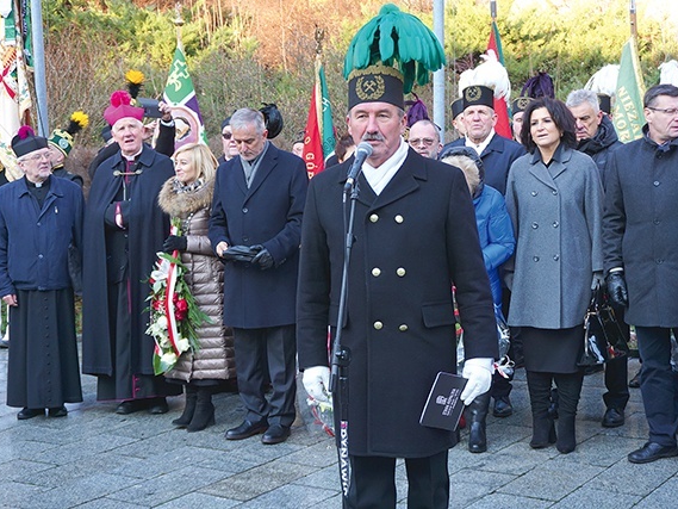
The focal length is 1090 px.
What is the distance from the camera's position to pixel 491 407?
7.33m

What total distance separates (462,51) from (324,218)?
1706 centimetres

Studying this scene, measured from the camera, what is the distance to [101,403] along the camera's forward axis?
8.11 metres

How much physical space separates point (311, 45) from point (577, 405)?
16.9 meters

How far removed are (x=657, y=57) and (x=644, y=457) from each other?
52.5 ft

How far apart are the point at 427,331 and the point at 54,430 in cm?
414

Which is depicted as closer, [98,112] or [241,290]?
[241,290]

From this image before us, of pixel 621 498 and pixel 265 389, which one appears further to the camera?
pixel 265 389

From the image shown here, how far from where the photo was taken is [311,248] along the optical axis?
13.3ft

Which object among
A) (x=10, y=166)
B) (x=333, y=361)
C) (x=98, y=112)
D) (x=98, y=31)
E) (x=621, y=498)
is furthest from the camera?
(x=98, y=31)

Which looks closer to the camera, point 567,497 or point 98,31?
point 567,497

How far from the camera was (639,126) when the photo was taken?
10.1m

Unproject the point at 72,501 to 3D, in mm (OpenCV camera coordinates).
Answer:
(-1382, 1278, 5636)

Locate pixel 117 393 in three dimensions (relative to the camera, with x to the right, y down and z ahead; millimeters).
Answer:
(-1547, 973, 7594)

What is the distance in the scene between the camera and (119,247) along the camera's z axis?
7637 mm

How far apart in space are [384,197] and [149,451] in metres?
3.30

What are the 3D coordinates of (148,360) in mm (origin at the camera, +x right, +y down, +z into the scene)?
(-1319, 734, 7526)

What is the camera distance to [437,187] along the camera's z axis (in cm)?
395

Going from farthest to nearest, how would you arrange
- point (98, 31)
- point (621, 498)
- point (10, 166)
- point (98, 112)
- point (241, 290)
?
point (98, 31), point (98, 112), point (10, 166), point (241, 290), point (621, 498)

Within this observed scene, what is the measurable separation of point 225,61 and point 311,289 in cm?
1770

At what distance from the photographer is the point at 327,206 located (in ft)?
13.1

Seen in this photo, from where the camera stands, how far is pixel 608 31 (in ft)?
69.1

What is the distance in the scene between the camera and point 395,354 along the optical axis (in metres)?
3.93
